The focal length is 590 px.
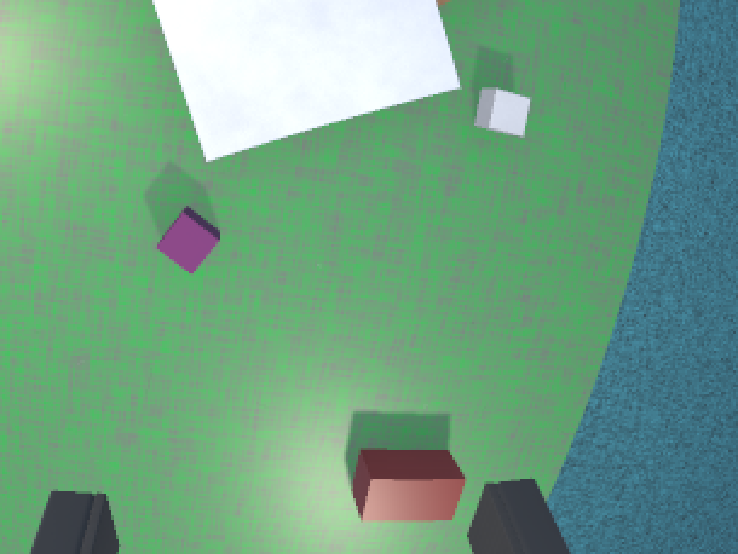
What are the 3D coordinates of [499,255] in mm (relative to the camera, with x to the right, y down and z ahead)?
(107, -18, 477)

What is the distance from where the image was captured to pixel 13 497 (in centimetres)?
44.1

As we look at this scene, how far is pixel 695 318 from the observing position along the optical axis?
4.917 feet

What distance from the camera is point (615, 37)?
45.0 cm

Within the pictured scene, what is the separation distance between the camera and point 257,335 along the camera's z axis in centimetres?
44.9

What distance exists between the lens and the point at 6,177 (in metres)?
0.371

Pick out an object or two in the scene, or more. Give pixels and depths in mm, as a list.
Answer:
- box (296, 8): 360 mm
- block (502, 112): 414 mm
- cube (189, 240): 387 mm

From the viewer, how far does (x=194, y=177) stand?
40.6cm

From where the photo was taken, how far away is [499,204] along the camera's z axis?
0.465m

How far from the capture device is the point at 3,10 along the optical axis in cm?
33.8

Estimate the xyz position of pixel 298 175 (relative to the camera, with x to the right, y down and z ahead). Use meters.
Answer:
(-0.050, -0.074, 0.423)
